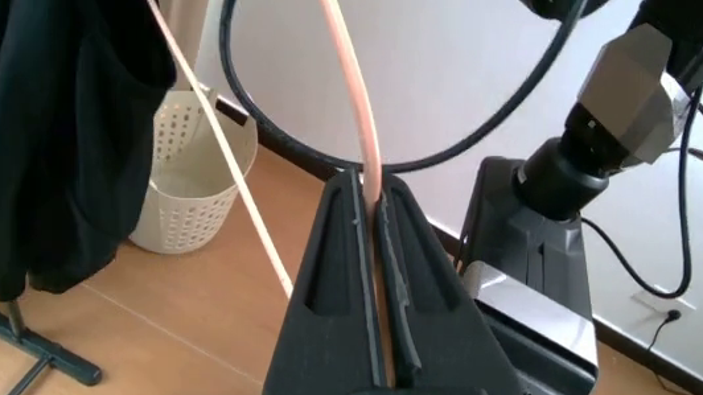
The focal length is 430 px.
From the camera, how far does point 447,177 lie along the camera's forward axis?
152.0 cm

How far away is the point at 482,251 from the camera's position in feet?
1.471

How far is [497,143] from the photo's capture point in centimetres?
137.7

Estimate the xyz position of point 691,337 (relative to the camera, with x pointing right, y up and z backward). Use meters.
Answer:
(1.161, -0.480, -1.501)

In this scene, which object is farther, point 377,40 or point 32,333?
point 377,40

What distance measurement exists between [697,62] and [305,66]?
126.0 centimetres

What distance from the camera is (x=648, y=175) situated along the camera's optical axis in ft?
4.087

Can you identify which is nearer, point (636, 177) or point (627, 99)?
point (627, 99)

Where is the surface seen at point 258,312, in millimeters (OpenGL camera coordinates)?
(-271, -333, -1228)

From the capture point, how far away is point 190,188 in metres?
1.353

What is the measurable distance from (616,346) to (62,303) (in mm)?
1809

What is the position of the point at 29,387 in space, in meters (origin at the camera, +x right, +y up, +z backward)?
(-0.705, -0.417, -0.896)

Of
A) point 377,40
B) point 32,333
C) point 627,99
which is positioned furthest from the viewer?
point 377,40

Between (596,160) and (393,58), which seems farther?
(393,58)

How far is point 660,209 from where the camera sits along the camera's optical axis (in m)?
1.288

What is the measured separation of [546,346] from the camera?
388mm

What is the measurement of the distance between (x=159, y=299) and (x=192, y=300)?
0.086 metres

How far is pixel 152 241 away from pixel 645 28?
118.4 centimetres

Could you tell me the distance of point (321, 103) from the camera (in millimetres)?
1528

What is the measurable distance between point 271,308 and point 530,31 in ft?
3.461

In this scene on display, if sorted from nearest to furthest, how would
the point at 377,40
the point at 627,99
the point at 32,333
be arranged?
1. the point at 627,99
2. the point at 32,333
3. the point at 377,40

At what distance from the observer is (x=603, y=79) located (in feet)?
1.244

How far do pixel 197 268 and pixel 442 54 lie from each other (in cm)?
95.3
